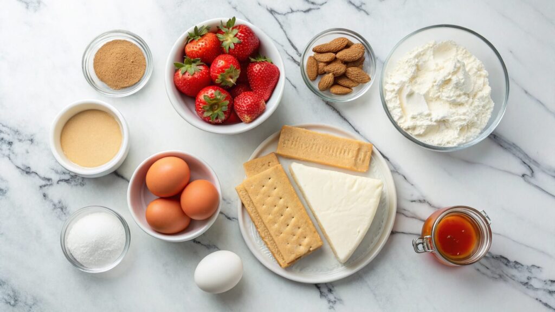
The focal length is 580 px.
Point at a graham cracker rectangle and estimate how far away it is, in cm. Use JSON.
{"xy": [278, 215], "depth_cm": 69.2}
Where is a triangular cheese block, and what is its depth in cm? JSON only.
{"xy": [340, 205], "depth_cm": 68.7}
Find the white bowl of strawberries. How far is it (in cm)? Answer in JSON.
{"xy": [224, 76], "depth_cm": 63.7}
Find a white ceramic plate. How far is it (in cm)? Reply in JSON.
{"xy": [325, 254], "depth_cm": 70.7}
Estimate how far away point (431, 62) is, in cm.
68.5
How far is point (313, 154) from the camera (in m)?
0.702
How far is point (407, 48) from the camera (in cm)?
70.6
